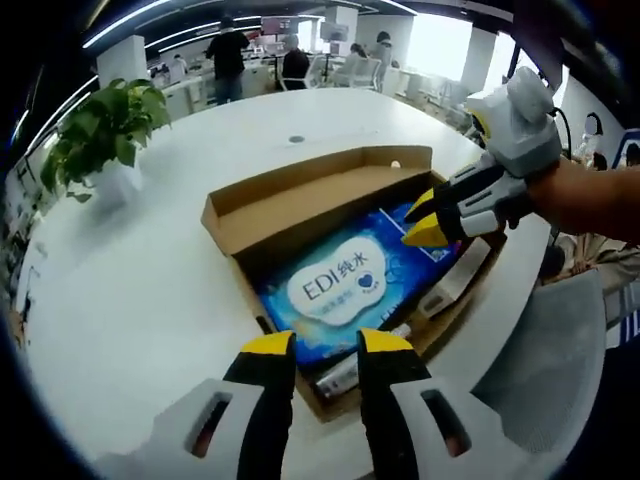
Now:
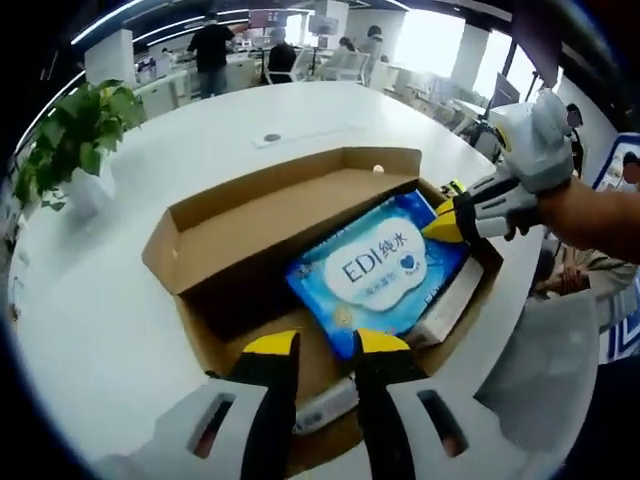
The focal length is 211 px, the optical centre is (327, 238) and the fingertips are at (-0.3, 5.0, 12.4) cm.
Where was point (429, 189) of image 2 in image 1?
[440, 180]
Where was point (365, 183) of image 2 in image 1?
[385, 175]
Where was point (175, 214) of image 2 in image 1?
[215, 200]
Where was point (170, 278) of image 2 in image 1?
[221, 244]
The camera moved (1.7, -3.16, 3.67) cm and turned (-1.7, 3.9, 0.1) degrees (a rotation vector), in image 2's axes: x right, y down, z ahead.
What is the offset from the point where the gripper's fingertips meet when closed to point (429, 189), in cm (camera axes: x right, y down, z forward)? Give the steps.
Same point in image 1: (440, 180)
Lens distortion: too large to triangulate
Depth ≈ 24.0 cm
Right of the camera ≈ 12.8 cm
Down from the camera ≈ -6.1 cm
Offset = (right, down, depth) - fingertips = (12.8, -6.1, 24.0) - (-0.3, 5.0, 12.4) = (13.1, -11.1, 11.6) cm
Between the fingers? no
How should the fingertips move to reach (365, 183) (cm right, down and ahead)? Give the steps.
Same point in image 1: (385, 175)
Lens distortion: too large to triangulate
Depth ≈ 25.8 cm
Right of the camera ≈ 4.7 cm
Down from the camera ≈ -6.9 cm
Offset = (right, down, depth) - fingertips = (4.7, -6.9, 25.8) - (-0.3, 5.0, 12.4) = (5.0, -11.9, 13.4) cm
Between the fingers? no
